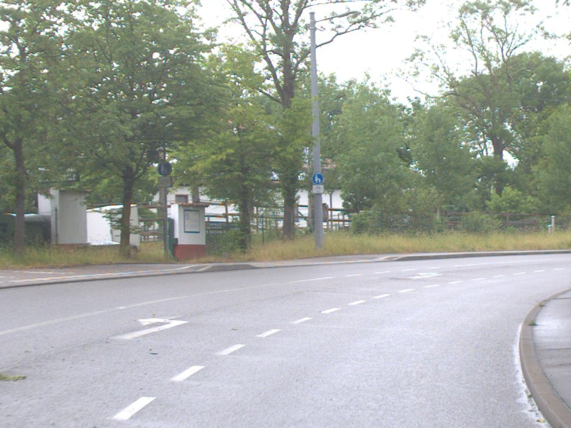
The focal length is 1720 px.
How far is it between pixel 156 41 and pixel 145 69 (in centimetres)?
86

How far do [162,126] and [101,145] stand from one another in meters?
7.39

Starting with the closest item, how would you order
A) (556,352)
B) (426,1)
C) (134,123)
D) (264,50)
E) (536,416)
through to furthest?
(536,416) → (556,352) → (134,123) → (264,50) → (426,1)

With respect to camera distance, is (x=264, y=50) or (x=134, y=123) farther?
(x=264, y=50)

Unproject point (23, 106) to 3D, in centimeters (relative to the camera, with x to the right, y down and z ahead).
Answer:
(-603, -247, 3983)

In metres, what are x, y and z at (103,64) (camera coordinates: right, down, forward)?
(-4.43, -3.64, 42.22)

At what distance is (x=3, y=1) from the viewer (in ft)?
136

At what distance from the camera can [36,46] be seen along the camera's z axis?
4136 centimetres

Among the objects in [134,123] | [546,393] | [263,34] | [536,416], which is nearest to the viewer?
[536,416]

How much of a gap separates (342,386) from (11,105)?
25.3 meters

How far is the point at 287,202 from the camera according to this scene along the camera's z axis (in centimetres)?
6552

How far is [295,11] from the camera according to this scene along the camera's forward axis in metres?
64.7

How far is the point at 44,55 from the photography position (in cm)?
4089

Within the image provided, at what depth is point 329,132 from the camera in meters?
63.3

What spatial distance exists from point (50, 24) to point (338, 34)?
87.0ft

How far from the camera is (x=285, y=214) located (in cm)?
7128

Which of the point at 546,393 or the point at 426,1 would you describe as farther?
the point at 426,1

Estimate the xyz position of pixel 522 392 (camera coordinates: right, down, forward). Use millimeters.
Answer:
(2159, 1614, 15642)

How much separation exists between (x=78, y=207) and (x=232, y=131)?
9.66m

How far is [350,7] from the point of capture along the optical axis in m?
68.1

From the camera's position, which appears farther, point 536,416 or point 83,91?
point 83,91

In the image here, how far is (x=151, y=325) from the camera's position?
22271 mm

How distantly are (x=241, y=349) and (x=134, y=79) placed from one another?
27.7 m
